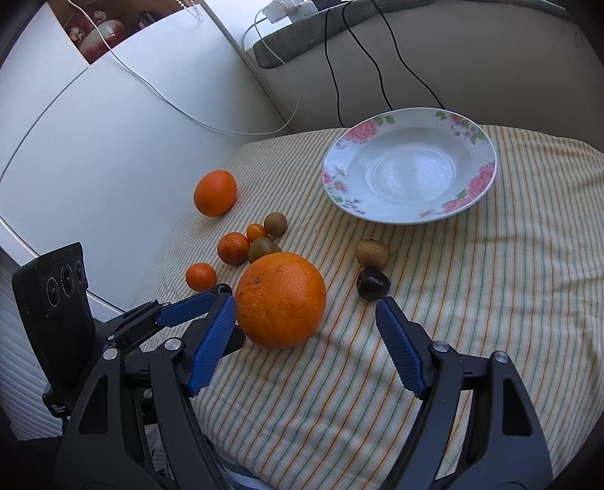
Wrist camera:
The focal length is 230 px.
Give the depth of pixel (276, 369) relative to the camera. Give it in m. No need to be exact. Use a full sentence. The camera is separated from pixel (276, 369) by 0.16 m.
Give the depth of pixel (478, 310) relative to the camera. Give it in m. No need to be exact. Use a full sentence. The camera is separated from pixel (478, 310) by 0.12 m.
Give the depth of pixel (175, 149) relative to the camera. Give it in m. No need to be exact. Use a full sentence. The camera is separated from pixel (175, 149) by 0.39 m.
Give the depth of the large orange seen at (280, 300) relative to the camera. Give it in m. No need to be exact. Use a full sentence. The camera is separated from the large orange seen at (280, 300) by 0.14 m.
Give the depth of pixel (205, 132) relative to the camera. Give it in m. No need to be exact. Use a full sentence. The camera is separated from pixel (205, 132) by 0.43 m.
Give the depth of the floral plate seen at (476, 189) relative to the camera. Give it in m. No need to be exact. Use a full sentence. The camera is separated from the floral plate seen at (476, 189) by 0.14 m.
